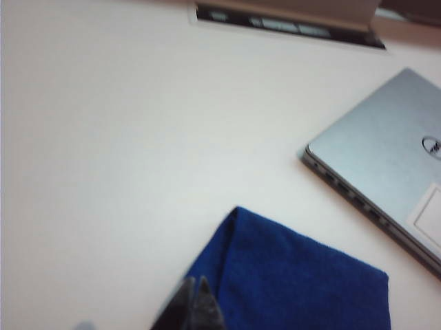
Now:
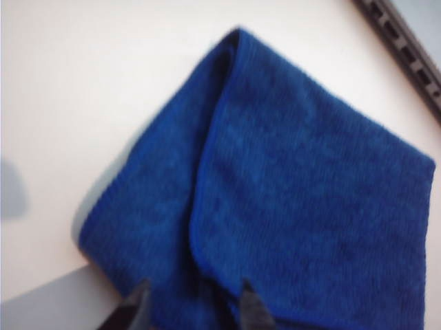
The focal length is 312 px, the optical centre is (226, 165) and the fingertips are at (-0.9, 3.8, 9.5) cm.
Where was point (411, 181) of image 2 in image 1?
[369, 290]
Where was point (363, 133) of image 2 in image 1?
[328, 259]
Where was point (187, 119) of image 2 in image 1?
[213, 261]
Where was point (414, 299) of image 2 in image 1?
out of view
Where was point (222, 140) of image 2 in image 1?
[232, 272]
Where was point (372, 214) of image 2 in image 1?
[343, 316]
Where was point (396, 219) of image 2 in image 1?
[362, 319]
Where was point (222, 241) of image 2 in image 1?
out of view
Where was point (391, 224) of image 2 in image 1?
[358, 322]
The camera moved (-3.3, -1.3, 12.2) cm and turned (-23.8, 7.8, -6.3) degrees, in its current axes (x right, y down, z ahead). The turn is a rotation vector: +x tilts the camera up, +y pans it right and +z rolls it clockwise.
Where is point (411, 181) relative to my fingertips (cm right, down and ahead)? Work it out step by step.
Match in image 1: (369, 290)
Lens distortion: small
Without the rotation = (369, 290) rotated by (23.8, -7.8, 6.3) degrees = (305, 163)
Disparity in x = 305 - 411 = -106 px
Pixels from centre = 305 - 226 = 79 px
Depth = (focal length × move right - pixels from centre × move ahead) / disparity = (312 × (-3.3) - 79 × 12.2) / (-106) = (-1029.6 - 963.8) / (-106) = -1993.4 / (-106) = 18.8 cm
Right of the camera ≈ 11.0 cm
Down from the camera ≈ 0.9 cm
From the fingertips = (right, down, depth) - fingertips = (11.0, 0.9, 18.8) - (-0.9, 3.8, 9.5) = (11.9, -2.9, 9.3) cm
Would the fingertips close on that exact spot? no
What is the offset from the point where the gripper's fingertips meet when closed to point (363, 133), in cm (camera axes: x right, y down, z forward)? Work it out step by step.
Match in image 1: (328, 259)
Lens distortion: small
Without the rotation = (328, 259) rotated by (23.8, -7.8, 6.3) degrees = (276, 133)
Disparity in x = 276 - 363 = -87 px
Pixels from centre = 276 - 226 = 50 px
Depth = (focal length × move right - pixels from centre × move ahead) / disparity = (312 × (-3.3) - 50 × 12.2) / (-87) = (-1029.6 - 610) / (-87) = -1639.6 / (-87) = 18.8 cm
Right of the camera = (x - centre x) × depth / focal length = (363 - 226) × 18.8 / 312 = 8.3 cm
Down from the camera = (y - centre y) × depth / focal length = (133 - 165) × 18.8 / 312 = -1.9 cm
From the fingertips = (right, down, depth) - fingertips = (8.3, -1.9, 18.8) - (-0.9, 3.8, 9.5) = (9.2, -5.7, 9.3) cm
Would the fingertips close on that exact spot? no
